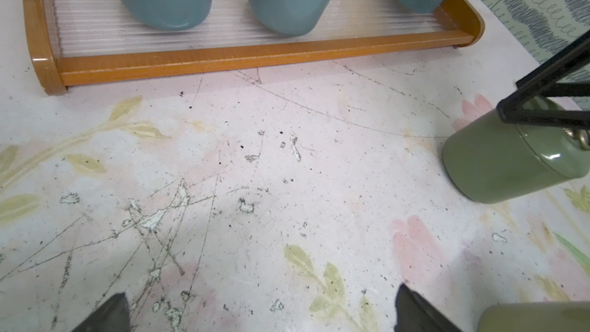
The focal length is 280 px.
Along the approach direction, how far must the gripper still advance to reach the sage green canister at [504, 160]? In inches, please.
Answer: about 5.6 inches
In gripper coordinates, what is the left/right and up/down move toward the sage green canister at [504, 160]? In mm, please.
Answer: right by 201 millimetres; down by 22 millimetres
